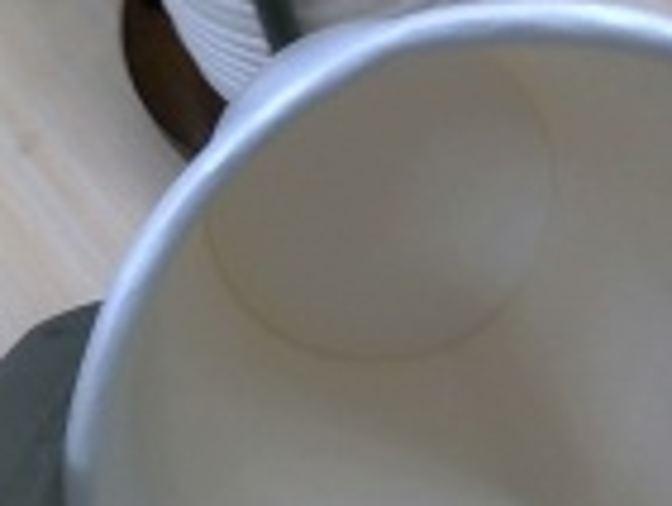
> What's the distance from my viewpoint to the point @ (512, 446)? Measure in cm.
12.9 cm or so.
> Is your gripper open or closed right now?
I can't tell from this picture, because the gripper's jaws aren't clearly visible.
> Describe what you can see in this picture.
A close, blurry view looks down into a pale round container with a shiny rim, with a light wood-like surface and a few partly visible objects beyond it.
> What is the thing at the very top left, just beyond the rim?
It is a white, ridged object next to something dark brown and rounded, but I can't tell exactly what it is.
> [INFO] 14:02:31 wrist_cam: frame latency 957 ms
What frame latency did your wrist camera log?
957 ms
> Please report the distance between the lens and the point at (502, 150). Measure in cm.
Roughly 13.8 cm.
